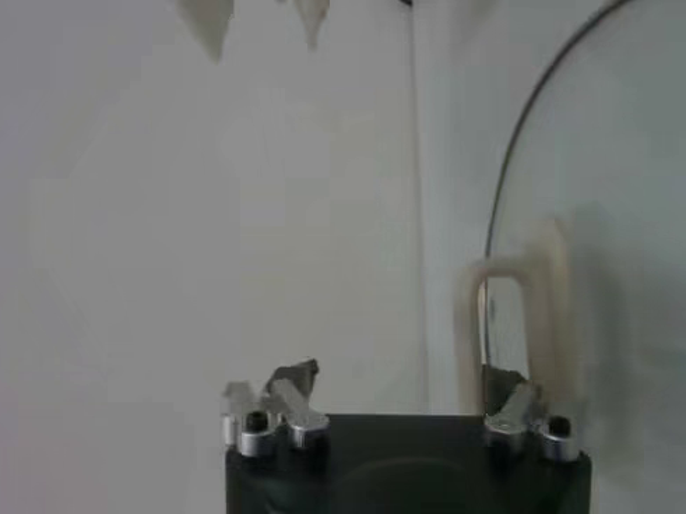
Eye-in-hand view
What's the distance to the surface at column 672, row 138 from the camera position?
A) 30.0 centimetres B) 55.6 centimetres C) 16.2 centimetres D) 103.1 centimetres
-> C
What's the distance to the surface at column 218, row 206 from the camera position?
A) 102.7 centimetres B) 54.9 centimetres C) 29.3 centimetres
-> B
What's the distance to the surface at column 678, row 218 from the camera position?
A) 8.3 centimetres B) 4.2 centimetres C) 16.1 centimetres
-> C
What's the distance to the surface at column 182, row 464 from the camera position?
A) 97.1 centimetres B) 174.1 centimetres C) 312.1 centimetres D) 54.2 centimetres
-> D
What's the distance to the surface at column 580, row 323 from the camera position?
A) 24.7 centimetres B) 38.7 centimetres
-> A
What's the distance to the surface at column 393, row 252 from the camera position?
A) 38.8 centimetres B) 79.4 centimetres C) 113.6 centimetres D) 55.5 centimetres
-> D
